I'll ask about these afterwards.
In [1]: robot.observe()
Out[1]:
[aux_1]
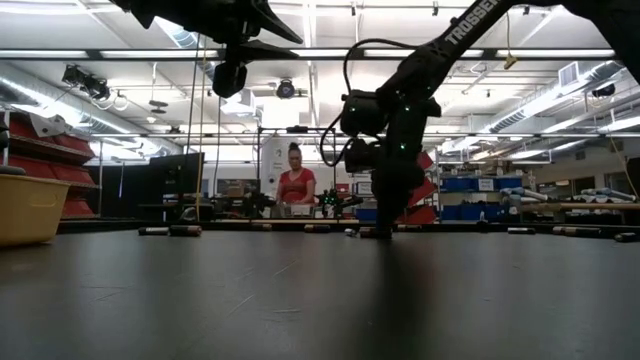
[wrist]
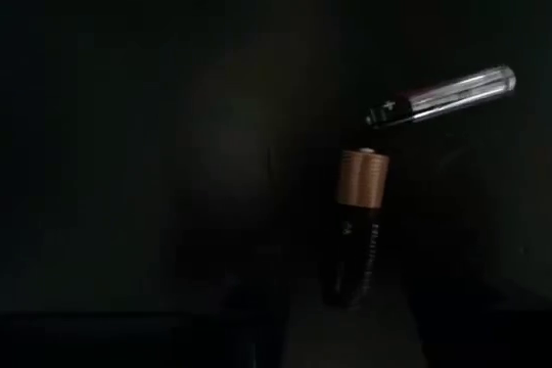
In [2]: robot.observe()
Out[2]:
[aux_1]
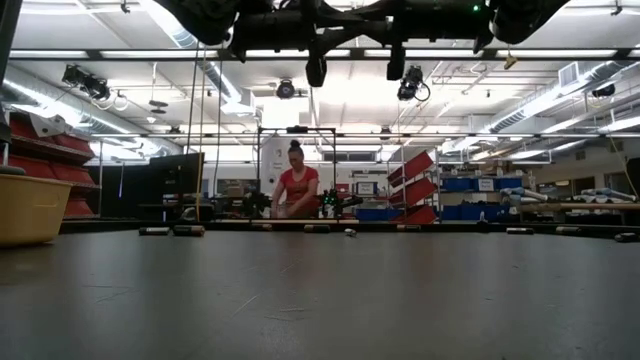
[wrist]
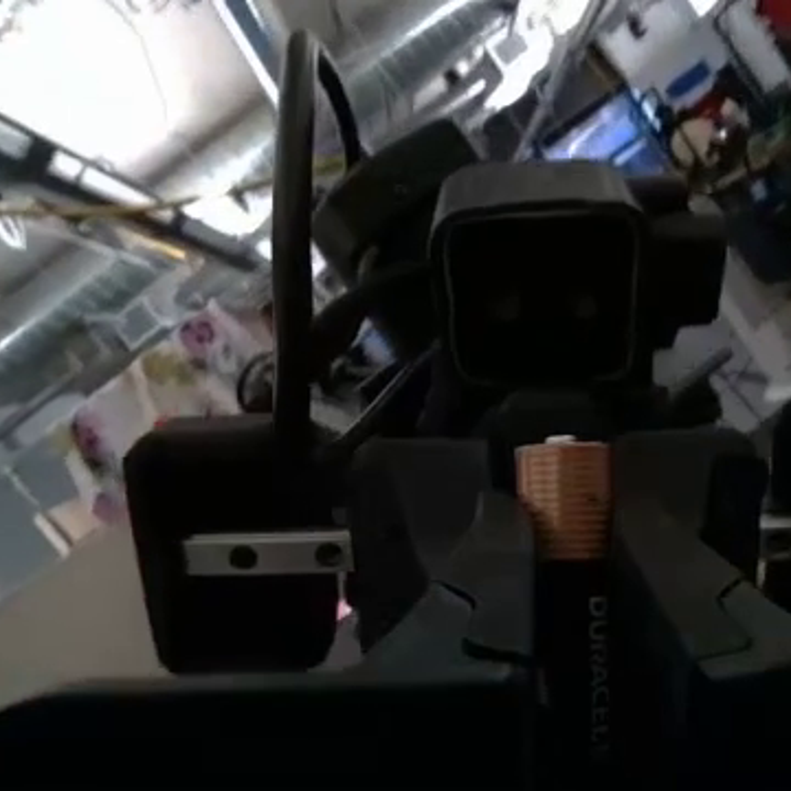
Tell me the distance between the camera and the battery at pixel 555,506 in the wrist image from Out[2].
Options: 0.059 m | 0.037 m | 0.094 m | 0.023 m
0.094 m
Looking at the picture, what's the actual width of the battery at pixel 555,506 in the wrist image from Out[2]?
0.012 m
